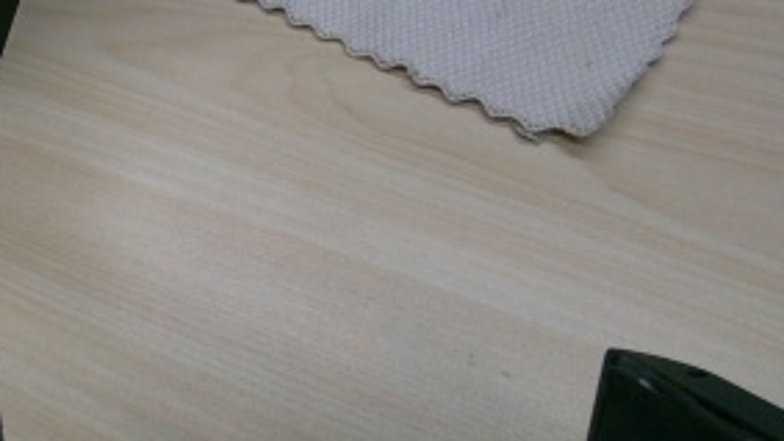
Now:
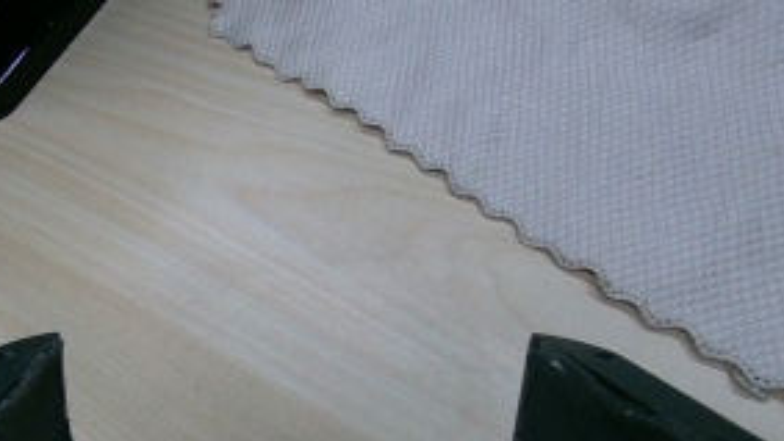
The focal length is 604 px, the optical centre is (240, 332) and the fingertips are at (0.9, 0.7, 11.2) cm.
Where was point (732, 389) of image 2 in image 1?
[515, 139]
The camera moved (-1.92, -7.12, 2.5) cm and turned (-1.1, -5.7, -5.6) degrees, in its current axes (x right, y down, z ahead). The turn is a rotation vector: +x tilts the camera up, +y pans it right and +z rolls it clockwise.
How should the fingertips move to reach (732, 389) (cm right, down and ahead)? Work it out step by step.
In image 1: (515, 139)
Lens distortion: small
Without the rotation = (515, 139) rotated by (1.1, 5.7, 5.6) degrees = (613, 148)
Disparity in y = 148 − 389 = -241 px
Pixels from centre = 148 − 332 = -184 px
Depth = (focal length × move down − pixels from centre × move ahead) / disparity = (604 × (-7.12) − (-184) × 2.5) / (-241) = (-4300.48 − (-460)) / (-241) = -3840.48 / (-241) = 15.9 cm
Right of the camera = (x − centre x) × depth / focal length = (732 − 240) × 15.9 / 604 = 13.0 cm
Down from the camera = (y − centre y) × depth / focal length = (389 − 332) × 15.9 / 604 = 1.5 cm
From the fingertips = (right, down, depth) − fingertips = (13.0, 1.5, 15.9) − (0.9, 0.7, 11.2) = (12.1, 0.8, 4.7) cm
If I closed now, would that point be between the fingertips? no
